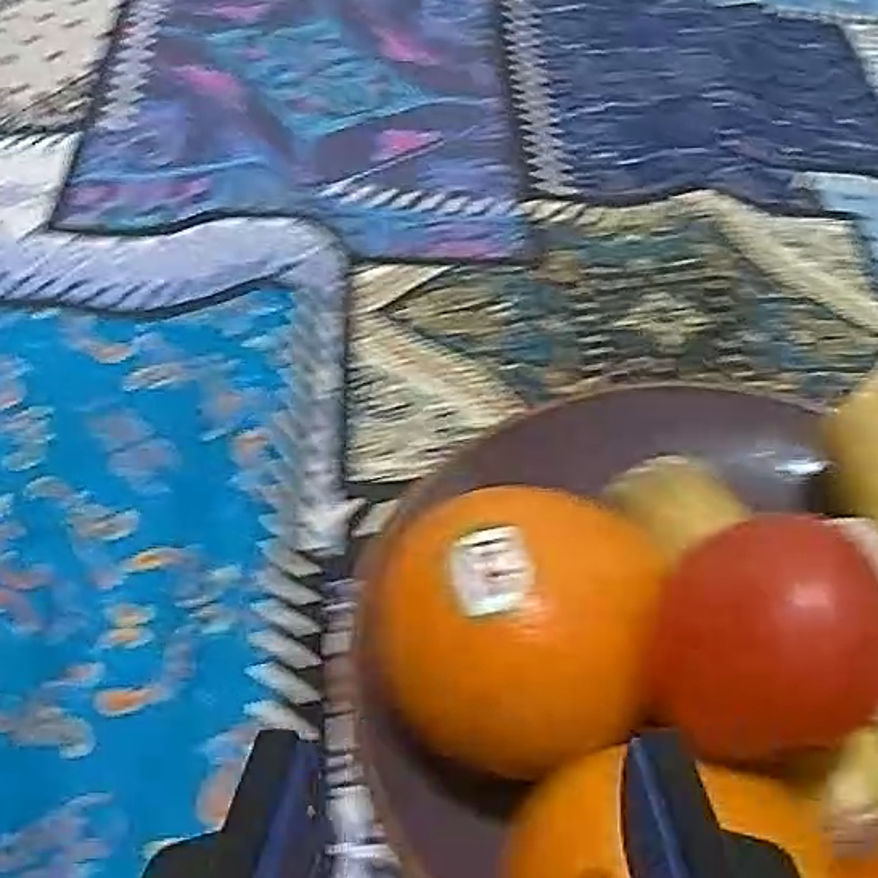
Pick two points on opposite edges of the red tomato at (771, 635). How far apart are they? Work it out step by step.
Actual size ≈ 4.5 cm
Endpoints: (771, 515), (771, 761)
Size in the image = 761 - 515 = 246 px
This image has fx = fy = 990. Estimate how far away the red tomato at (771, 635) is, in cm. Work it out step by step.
Distance from the camera = focal length * actual size / size in the image = 990 * 4.5 / 246 = 18.1 cm
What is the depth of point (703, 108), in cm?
45.9
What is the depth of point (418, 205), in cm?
39.7
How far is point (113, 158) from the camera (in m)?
0.37
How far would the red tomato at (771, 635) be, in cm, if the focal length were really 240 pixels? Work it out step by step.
Distance from the camera = focal length * actual size / size in the image = 240 * 4.5 / 246 = 4.4 cm
